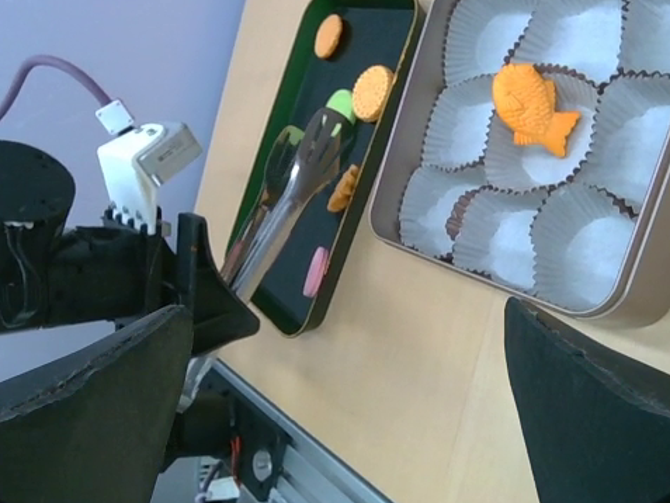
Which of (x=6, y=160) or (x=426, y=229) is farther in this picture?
(x=426, y=229)

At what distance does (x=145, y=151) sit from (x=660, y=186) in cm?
28.6

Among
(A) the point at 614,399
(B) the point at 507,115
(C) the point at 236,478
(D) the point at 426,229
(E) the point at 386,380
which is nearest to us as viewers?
(A) the point at 614,399

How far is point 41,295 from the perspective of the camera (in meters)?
0.322

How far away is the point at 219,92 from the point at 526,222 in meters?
0.575

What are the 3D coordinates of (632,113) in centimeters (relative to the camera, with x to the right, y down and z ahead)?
(16.0, -7.4, 28.7)

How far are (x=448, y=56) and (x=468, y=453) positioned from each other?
0.266 metres

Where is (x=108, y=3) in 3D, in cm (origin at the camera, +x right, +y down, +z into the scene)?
(-28.0, -30.7, 69.4)

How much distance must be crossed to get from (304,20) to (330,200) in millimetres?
215

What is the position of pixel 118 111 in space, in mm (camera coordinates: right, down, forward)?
(-145, -94, 377)

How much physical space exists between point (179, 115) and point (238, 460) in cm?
46.3

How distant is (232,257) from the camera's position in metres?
0.430

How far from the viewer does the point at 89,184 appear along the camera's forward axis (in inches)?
28.62

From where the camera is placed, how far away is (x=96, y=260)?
34.7cm

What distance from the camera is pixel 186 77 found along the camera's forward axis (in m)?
0.764

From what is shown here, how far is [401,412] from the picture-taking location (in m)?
0.405

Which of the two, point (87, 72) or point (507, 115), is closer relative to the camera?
point (507, 115)

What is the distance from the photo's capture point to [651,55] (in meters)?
0.274

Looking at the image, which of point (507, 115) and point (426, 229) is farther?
point (426, 229)

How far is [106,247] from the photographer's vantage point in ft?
1.154

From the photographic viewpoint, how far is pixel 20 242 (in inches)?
11.43

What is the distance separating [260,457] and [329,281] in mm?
186

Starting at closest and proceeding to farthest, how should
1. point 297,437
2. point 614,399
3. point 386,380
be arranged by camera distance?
point 614,399
point 386,380
point 297,437
